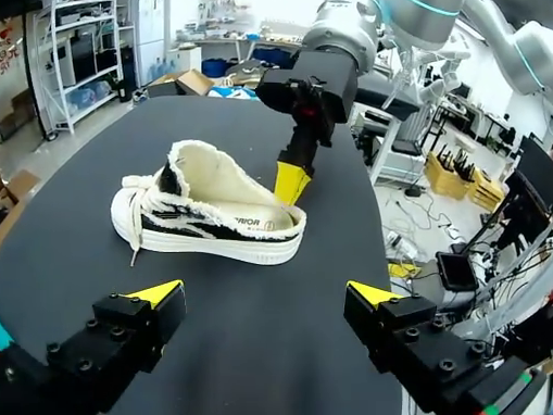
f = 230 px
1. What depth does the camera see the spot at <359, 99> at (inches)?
The depth is 45.0 in.
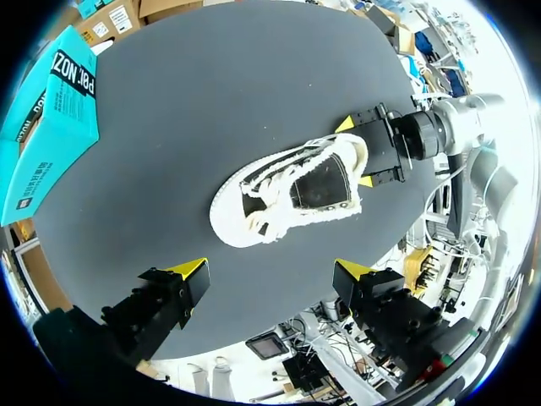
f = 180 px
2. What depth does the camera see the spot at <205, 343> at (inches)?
The depth is 10.5 in.
